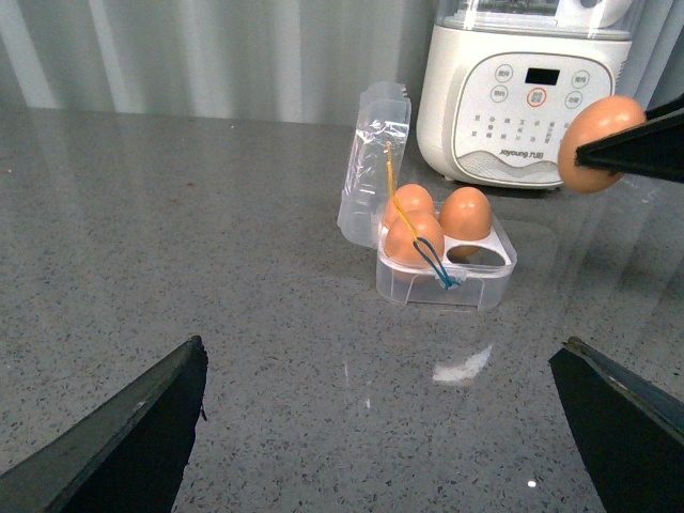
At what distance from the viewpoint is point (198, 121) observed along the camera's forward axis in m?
0.72

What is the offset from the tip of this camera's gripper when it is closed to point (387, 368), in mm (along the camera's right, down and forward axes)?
(19, 43, 161)

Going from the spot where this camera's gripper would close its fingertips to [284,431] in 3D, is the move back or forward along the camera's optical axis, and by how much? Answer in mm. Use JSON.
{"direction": "forward", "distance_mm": 121}

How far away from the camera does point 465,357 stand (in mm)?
274

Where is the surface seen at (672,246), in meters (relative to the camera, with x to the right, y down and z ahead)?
(0.329, -0.017, 0.420)

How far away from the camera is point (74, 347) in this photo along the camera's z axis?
26.5cm

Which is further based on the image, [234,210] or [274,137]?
[274,137]

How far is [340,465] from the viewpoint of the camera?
0.684 feet

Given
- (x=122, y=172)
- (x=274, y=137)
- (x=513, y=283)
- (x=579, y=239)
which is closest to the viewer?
(x=513, y=283)

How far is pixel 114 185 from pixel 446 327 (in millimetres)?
397

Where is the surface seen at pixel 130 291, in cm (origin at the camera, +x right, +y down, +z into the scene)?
(-15.7, 2.1, 31.6)

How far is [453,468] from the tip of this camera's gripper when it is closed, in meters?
0.14

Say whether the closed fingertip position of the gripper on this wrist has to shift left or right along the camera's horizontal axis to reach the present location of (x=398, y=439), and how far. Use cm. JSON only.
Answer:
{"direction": "right", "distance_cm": 2.1}

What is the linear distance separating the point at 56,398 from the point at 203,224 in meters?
0.21

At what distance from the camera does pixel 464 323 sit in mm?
303

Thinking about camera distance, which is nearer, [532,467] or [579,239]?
[532,467]

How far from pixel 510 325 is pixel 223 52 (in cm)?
62.8

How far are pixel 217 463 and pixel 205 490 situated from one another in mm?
13

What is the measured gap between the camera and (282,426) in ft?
0.74

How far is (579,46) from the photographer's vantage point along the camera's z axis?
408 mm

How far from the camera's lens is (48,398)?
0.23 metres

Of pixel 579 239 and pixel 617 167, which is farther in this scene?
pixel 579 239

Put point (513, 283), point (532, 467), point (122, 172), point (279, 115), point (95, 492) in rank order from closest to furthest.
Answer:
point (95, 492), point (532, 467), point (513, 283), point (122, 172), point (279, 115)

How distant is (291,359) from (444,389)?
0.09 metres

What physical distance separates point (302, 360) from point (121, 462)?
200 mm

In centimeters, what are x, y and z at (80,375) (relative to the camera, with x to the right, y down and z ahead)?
(-15.3, 6.6, 24.8)

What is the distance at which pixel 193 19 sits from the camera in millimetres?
665
